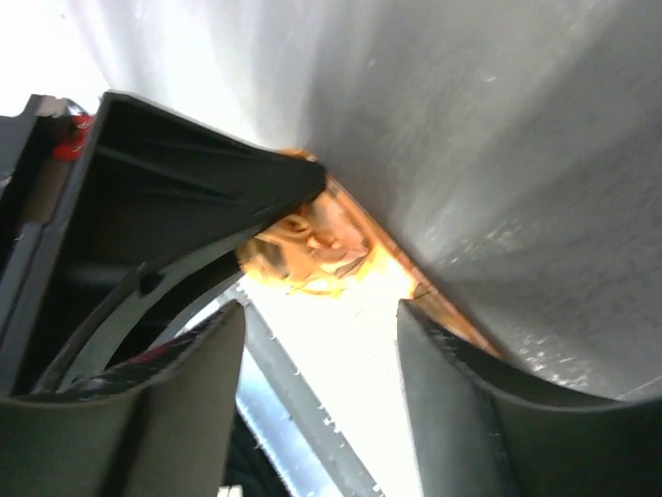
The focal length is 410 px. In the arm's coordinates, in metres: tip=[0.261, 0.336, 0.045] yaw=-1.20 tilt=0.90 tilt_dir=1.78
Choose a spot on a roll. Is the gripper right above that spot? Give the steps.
Roll: pixel (311, 243)
Where the gripper would land: (379, 270)
Error right in the image ~ -0.017 m
Error up in the image ~ 0.013 m
Image right, in the arm's axes = (cos(yaw), sin(yaw)) = (cos(-1.20), sin(-1.20)) = (0.362, -0.932)
Image up, in the arm's axes = (-sin(yaw), cos(yaw)) = (0.932, 0.362)
Move = error right * image right + error up * image up = -0.017 * (0.362, -0.932) + 0.013 * (0.932, 0.362) = (0.006, 0.021) m
New position = tip + move = (0.261, 0.336) + (0.006, 0.021) = (0.267, 0.357) m
Distance to move = sqrt(0.006**2 + 0.021**2) = 0.022 m
Lined up (within 0.02 m)? 0.022 >= 0.02, so no
